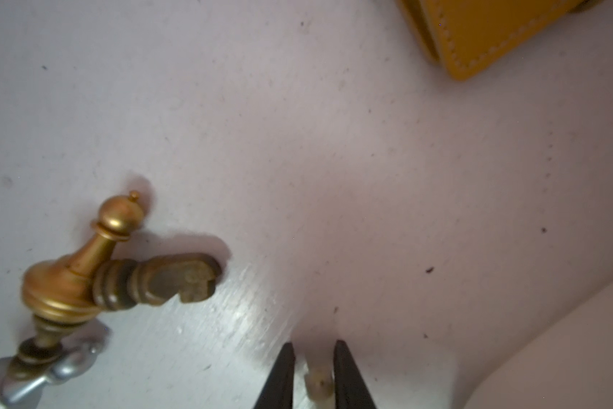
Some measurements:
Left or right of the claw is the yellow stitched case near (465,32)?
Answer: right
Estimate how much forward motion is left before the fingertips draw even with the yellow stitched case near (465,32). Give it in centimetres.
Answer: roughly 2.2 centimetres
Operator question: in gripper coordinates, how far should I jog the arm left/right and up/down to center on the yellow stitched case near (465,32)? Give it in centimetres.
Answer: 4.3 centimetres to the right / 10.1 centimetres up
